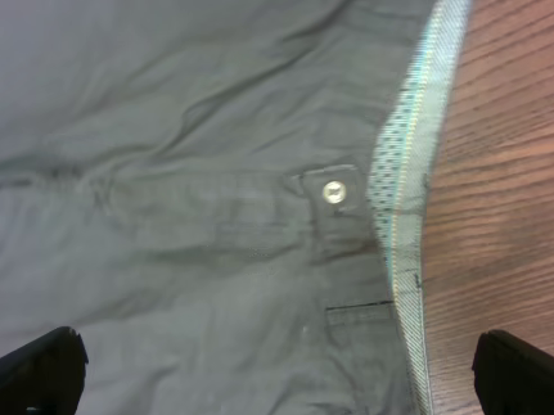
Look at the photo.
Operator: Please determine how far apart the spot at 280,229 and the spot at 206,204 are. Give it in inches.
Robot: 2.4
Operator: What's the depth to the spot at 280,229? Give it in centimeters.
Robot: 31.4
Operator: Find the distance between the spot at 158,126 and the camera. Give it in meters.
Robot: 0.331
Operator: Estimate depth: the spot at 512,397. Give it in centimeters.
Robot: 8.2
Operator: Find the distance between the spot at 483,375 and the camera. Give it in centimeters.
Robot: 9.3
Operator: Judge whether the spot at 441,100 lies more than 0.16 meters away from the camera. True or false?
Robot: True
